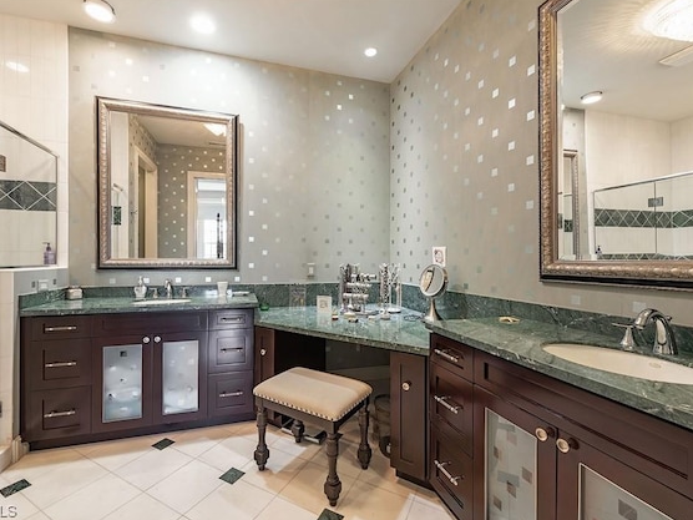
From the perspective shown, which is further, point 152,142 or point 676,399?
point 152,142

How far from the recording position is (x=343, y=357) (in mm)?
3093

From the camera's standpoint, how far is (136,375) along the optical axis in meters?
2.12

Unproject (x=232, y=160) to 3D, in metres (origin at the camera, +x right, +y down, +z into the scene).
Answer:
(-1.00, -0.87, 2.70)

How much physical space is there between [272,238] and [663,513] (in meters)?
2.64

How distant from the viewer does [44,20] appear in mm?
2273

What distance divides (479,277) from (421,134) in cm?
133

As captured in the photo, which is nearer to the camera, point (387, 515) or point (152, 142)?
point (387, 515)

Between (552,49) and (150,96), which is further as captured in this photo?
(150,96)

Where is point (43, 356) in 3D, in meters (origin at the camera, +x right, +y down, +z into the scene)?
(-1.95, 0.61, 1.92)

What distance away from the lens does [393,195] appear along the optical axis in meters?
3.18

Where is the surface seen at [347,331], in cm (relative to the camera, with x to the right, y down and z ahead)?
(-1, 44, 196)

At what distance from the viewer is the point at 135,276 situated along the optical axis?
8.20ft

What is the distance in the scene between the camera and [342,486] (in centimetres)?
175

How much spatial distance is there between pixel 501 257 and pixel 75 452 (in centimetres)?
293

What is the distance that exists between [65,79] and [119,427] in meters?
2.62

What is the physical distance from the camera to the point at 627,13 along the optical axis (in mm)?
1325

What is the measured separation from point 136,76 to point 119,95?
0.21 meters

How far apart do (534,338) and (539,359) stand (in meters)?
0.32

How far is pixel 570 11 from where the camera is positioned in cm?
151

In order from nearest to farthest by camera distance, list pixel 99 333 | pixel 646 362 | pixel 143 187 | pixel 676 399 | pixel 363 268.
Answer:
pixel 676 399 → pixel 646 362 → pixel 99 333 → pixel 143 187 → pixel 363 268

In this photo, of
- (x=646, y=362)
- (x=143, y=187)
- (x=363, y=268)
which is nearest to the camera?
(x=646, y=362)

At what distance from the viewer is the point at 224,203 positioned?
2.71 metres
